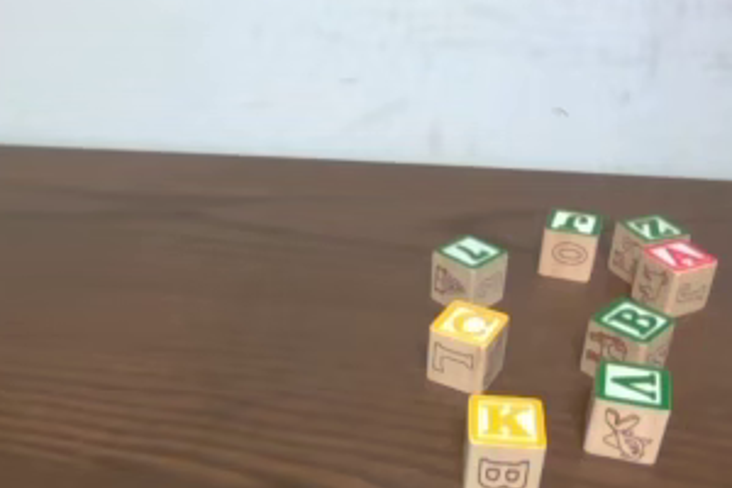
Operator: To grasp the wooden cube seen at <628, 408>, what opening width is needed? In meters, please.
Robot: about 0.031 meters
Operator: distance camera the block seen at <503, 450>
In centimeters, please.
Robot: about 31.0 centimeters
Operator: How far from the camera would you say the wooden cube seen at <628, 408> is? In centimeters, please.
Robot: about 32.6 centimeters
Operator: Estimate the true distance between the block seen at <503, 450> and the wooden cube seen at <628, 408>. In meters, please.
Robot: about 0.059 meters
